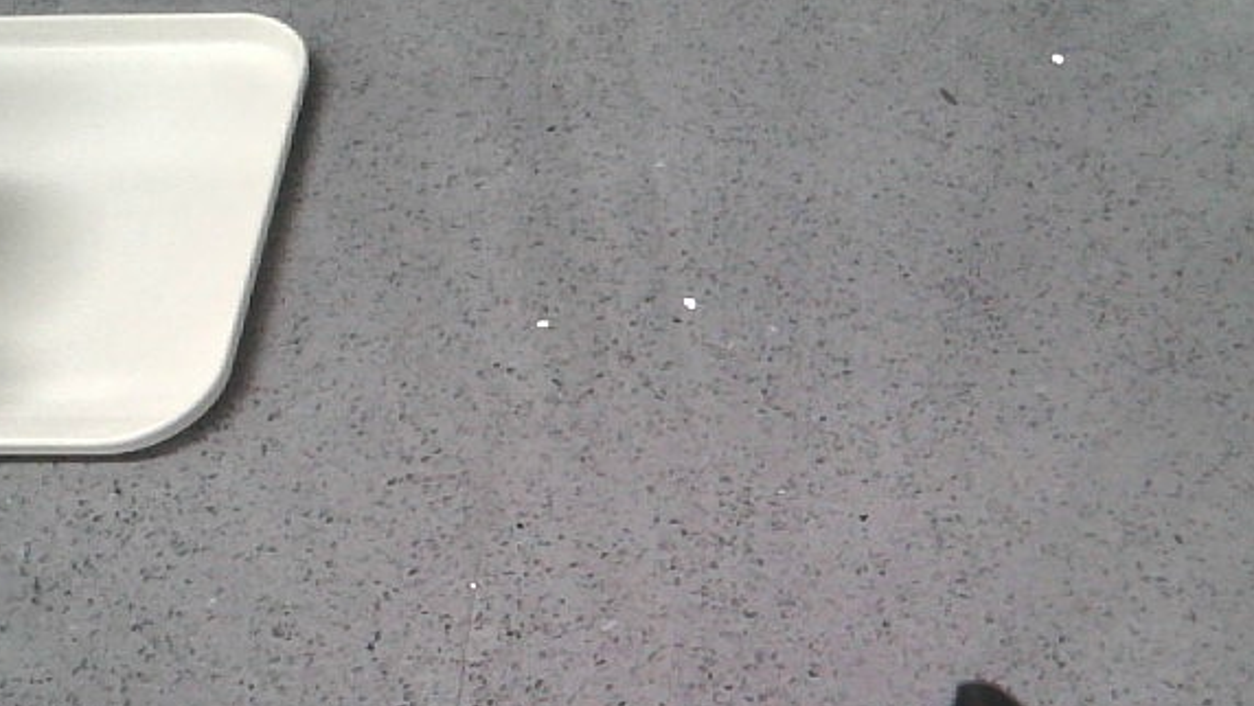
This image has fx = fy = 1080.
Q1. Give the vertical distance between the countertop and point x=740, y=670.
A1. Approximately 0 millimetres

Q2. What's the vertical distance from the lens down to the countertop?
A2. Approximately 291 millimetres

